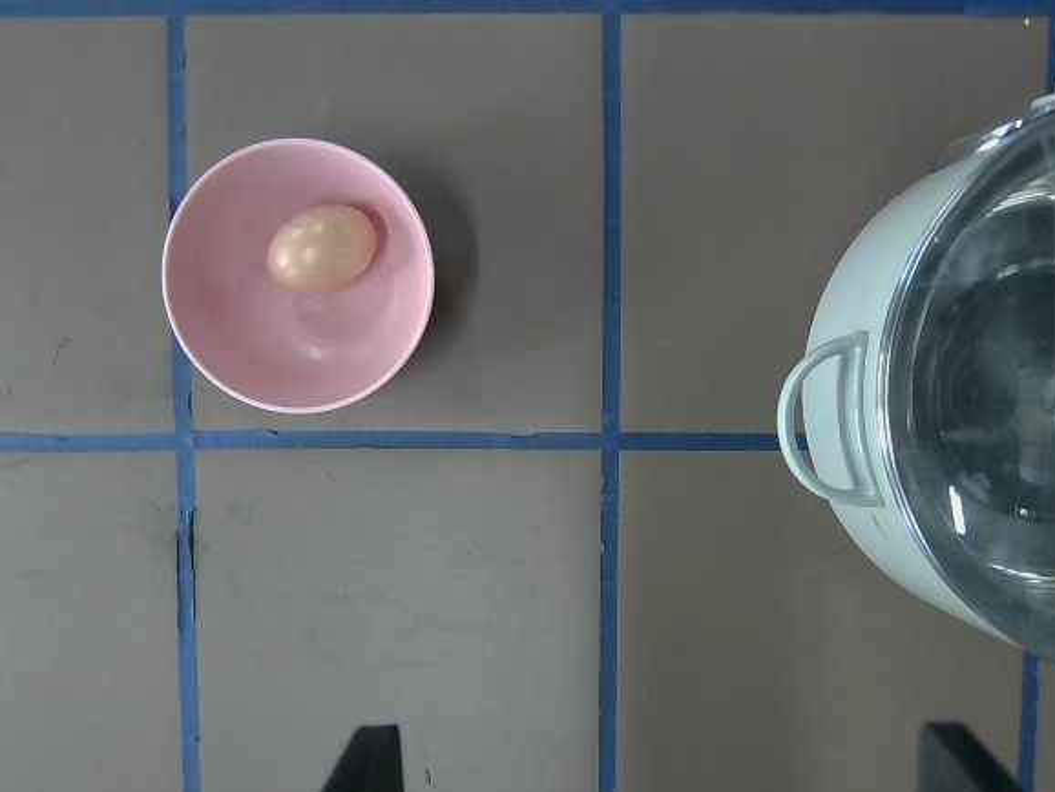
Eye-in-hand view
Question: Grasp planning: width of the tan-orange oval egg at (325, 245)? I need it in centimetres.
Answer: Looks like 5.3 cm.

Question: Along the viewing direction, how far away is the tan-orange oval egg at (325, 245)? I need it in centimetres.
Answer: I'd estimate 43.6 cm.

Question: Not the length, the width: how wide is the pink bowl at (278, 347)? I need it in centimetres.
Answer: Probably around 13.4 cm.

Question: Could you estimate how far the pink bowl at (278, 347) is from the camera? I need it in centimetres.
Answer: The pink bowl at (278, 347) sits about 45.6 cm away.

